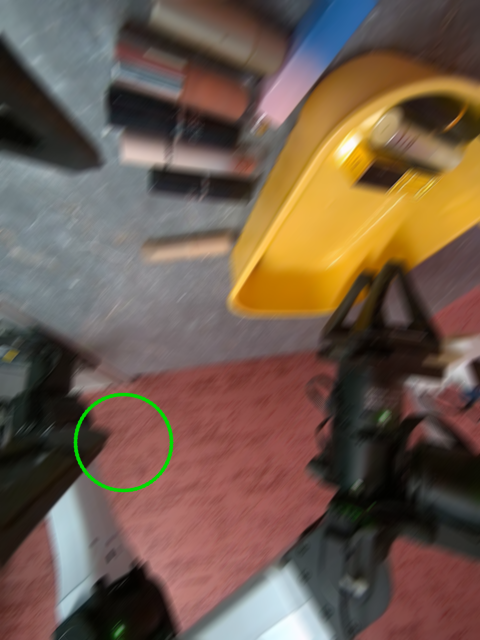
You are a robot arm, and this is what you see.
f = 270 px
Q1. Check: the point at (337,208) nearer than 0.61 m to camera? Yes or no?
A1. Yes.

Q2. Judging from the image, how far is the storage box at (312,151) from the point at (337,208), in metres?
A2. 0.131 m.

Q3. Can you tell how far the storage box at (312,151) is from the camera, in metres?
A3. 0.147 m.

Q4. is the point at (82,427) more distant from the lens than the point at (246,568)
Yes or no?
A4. No.

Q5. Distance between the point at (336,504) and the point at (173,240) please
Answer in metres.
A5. 0.267 m.

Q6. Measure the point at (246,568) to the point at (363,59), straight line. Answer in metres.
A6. 0.857 m.

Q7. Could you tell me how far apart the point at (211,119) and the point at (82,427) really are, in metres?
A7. 0.179 m.

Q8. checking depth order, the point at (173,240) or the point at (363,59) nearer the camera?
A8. The point at (363,59).

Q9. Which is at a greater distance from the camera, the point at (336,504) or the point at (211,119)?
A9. The point at (336,504).

